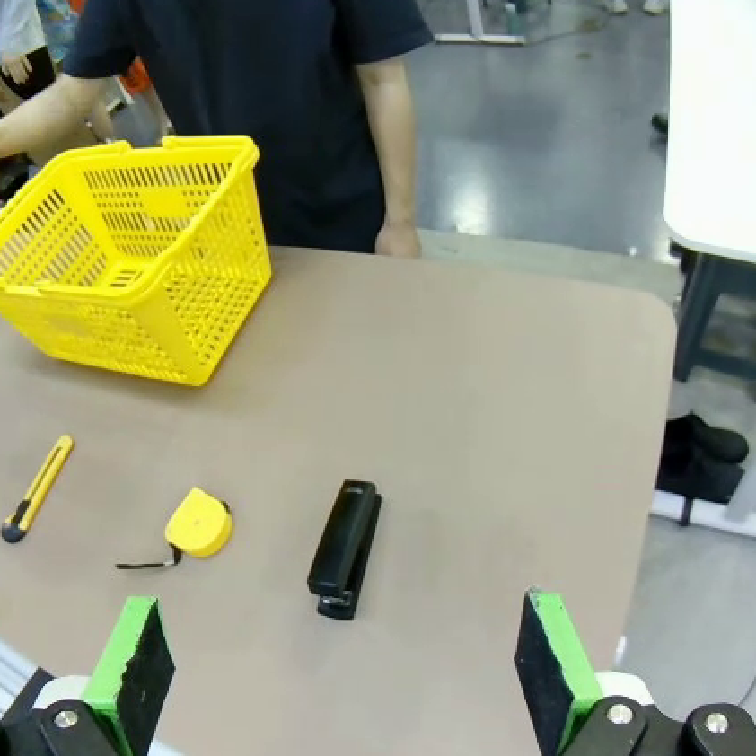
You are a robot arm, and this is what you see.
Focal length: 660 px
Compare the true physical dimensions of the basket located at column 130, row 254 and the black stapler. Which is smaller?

The black stapler.

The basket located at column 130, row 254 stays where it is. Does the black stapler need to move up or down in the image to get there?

Up.

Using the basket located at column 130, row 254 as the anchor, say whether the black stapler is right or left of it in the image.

Right.

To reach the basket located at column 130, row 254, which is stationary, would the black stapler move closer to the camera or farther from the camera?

Farther.

